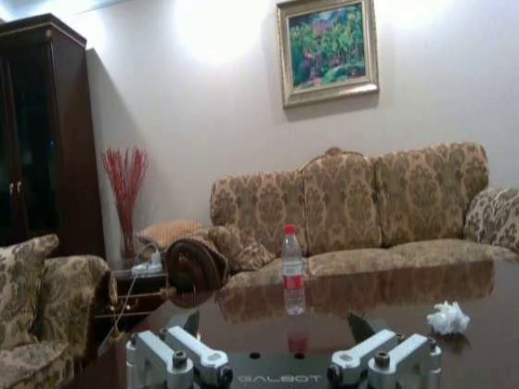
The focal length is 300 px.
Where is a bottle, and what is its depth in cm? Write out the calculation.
Position in the image: (293, 272)
Endpoints: (282, 270), (304, 269)
Apparent span = √((304 − 282)² + (270 − 269)²) = 22 px
Real span ≈ 6.7 cm
Distance from the camera = focal length × real span ÷ apparent span = 300 × 6.7 ÷ 22 = 91.4 cm
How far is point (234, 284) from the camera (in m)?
1.715
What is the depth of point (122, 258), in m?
2.601
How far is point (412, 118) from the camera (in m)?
2.375
